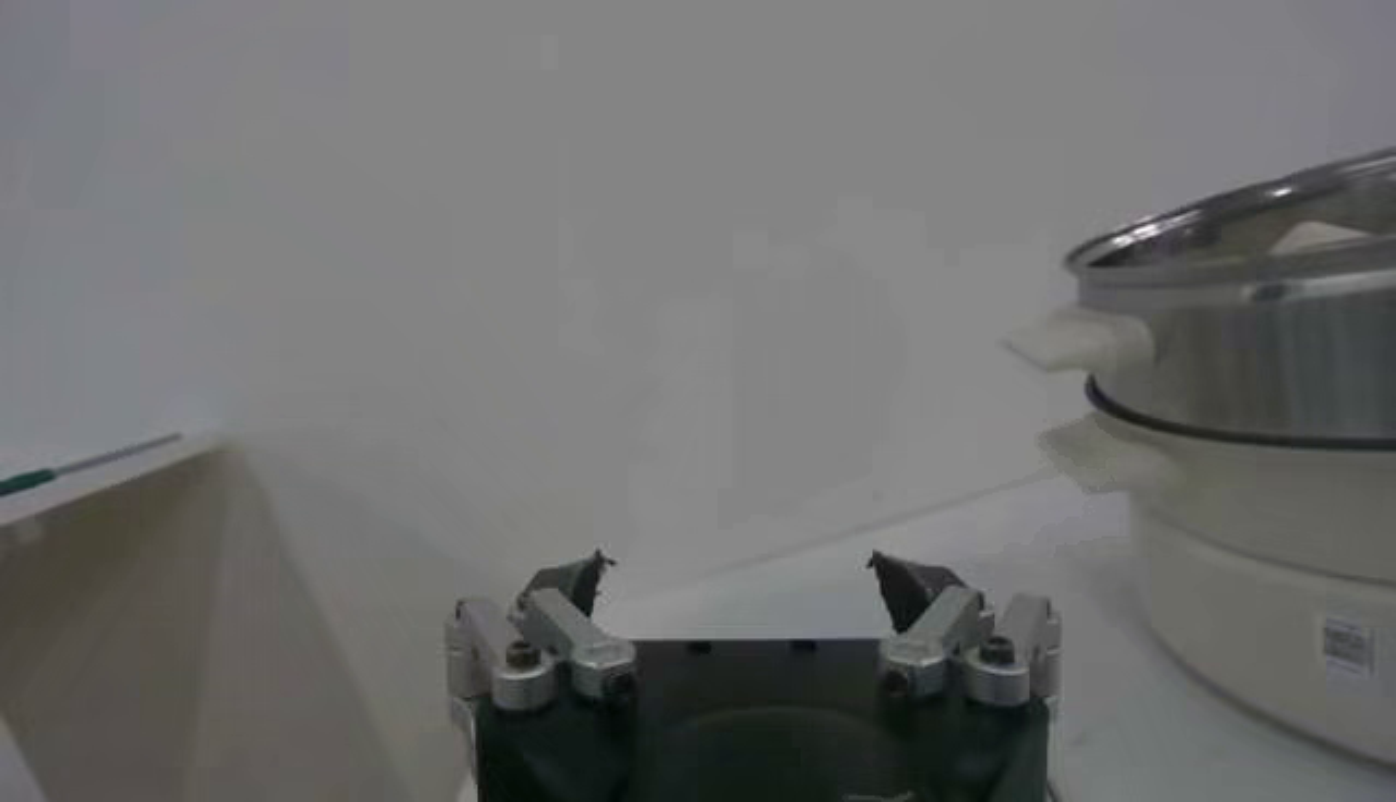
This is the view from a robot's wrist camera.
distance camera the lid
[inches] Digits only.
15.6
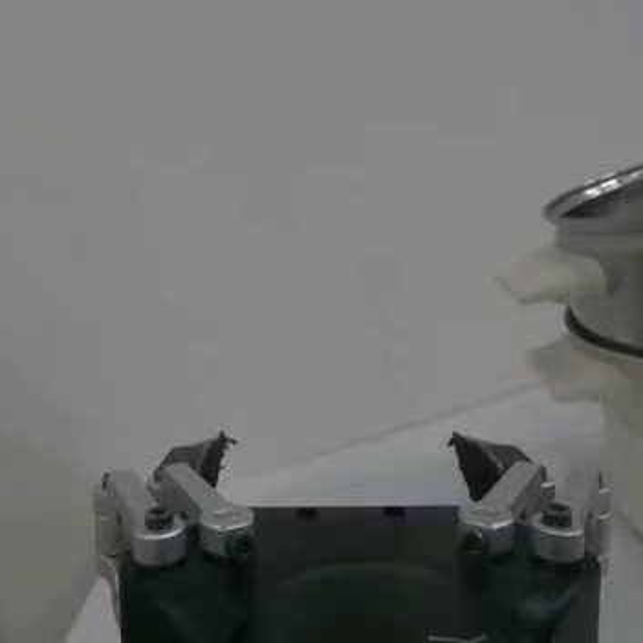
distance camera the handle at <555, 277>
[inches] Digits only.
13.4
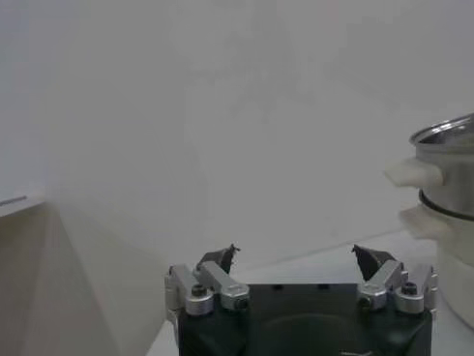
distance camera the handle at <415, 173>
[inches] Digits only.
13.6
